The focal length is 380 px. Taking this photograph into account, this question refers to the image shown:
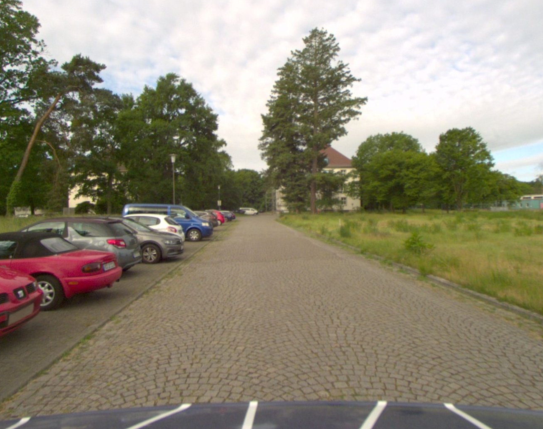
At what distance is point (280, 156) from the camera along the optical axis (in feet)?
198

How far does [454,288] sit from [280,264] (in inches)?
199

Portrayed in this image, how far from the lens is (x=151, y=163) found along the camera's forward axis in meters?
65.8

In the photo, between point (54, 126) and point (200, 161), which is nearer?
point (54, 126)

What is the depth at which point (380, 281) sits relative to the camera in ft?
29.4

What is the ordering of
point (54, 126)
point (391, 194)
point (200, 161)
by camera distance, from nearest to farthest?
1. point (54, 126)
2. point (391, 194)
3. point (200, 161)

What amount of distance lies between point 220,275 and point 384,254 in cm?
555

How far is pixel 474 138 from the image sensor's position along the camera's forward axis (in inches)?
1936

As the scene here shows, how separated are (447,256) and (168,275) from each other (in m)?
7.59

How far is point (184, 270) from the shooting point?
437 inches

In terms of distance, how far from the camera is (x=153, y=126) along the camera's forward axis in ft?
208

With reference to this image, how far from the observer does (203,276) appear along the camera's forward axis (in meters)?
9.79

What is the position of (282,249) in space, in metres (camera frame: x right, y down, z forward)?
(0.43, 1.42, 15.38)

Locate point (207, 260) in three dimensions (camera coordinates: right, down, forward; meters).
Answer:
(-2.20, 1.56, 12.88)

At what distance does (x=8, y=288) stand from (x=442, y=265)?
8.94 metres

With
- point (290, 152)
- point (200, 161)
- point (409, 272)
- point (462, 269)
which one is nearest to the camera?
point (462, 269)

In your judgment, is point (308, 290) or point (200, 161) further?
point (200, 161)

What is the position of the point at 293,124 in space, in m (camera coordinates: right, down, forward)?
(3.40, -14.03, 59.49)

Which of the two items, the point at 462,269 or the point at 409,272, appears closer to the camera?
the point at 462,269

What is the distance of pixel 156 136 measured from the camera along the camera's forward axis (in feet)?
236

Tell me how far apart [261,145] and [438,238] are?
165 feet

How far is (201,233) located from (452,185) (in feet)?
144

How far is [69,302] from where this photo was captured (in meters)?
5.91
